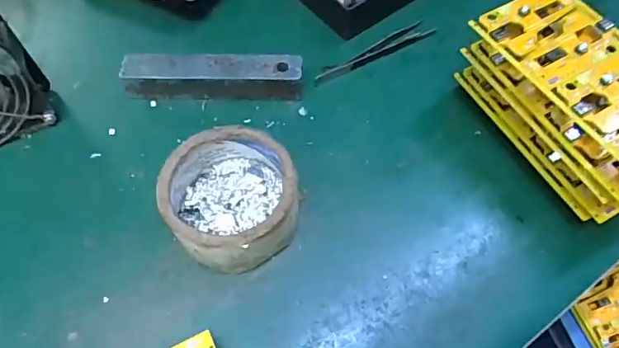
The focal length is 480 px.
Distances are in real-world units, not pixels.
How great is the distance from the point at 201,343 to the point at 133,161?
15.1 cm

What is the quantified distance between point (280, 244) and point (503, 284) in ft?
0.479

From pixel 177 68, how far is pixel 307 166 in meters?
0.127

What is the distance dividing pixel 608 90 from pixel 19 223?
393 mm

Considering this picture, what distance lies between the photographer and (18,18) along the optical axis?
439mm

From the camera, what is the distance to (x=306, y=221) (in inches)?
12.91

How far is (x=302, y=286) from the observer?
0.306m

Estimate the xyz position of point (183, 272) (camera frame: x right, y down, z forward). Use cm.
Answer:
(-8.2, 6.4, 31.1)

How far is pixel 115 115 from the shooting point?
37.4 cm

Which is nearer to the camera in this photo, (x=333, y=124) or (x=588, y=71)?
(x=588, y=71)

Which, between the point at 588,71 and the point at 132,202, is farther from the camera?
the point at 132,202

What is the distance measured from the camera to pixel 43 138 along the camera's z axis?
36.5 cm

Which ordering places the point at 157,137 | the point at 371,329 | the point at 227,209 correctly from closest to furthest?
1. the point at 371,329
2. the point at 227,209
3. the point at 157,137

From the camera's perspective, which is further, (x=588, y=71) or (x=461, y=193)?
(x=461, y=193)

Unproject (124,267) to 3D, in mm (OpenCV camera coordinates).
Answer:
(-122, 62, 312)

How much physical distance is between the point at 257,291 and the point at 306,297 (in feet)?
0.105

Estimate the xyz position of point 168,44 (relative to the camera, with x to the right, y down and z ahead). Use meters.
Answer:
(-0.122, -0.113, 0.413)

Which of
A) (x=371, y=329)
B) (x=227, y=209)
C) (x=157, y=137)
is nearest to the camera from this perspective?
(x=371, y=329)

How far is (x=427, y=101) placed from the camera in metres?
0.375

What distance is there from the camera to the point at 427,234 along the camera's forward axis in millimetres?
322

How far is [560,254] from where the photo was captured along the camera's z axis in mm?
312

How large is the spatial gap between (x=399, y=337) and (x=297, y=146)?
153 millimetres

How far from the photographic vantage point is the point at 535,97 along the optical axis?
0.306 m
